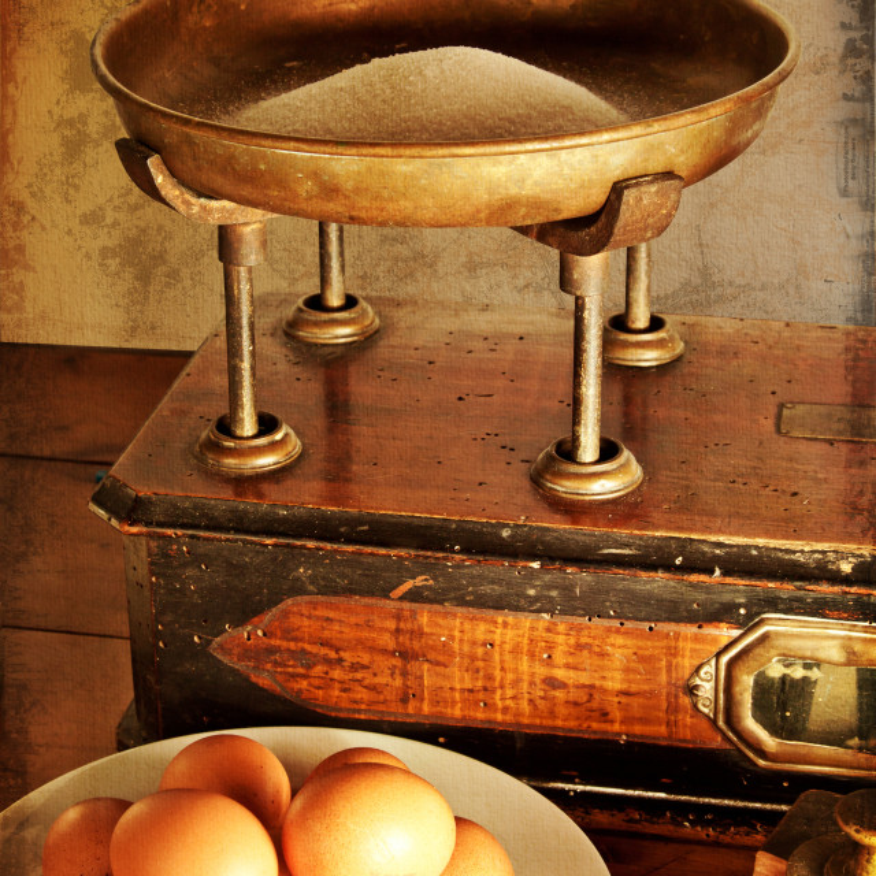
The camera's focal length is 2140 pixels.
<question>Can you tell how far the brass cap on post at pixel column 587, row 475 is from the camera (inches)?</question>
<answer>32 in</answer>
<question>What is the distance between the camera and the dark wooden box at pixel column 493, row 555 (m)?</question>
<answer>0.80 m</answer>
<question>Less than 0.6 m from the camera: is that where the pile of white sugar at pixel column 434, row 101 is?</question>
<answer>No</answer>
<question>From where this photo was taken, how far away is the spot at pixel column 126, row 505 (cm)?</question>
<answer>82 cm</answer>
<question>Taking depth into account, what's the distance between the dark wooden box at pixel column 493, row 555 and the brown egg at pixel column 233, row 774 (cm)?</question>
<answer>13 cm</answer>
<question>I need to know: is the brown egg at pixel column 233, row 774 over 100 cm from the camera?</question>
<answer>No</answer>
